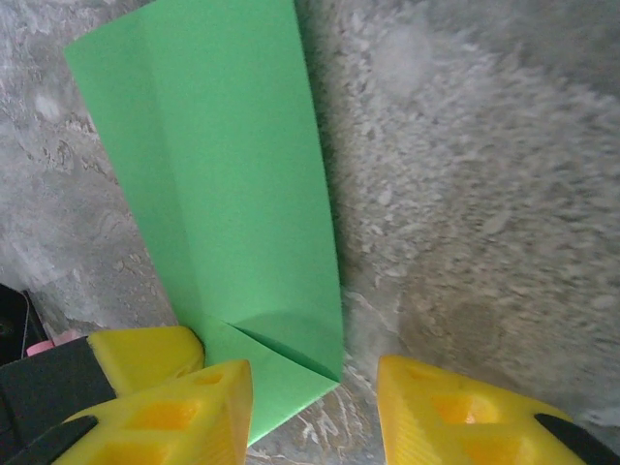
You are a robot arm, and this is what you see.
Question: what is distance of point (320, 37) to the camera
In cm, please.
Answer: around 8.0 cm

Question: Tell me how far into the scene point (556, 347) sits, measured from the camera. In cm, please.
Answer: around 6.8 cm

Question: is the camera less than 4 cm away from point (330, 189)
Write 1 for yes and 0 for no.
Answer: 0

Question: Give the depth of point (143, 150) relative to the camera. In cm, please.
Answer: around 13.9 cm

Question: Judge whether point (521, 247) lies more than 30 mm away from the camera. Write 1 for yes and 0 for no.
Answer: 1

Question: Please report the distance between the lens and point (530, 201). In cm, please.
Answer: around 6.4 cm

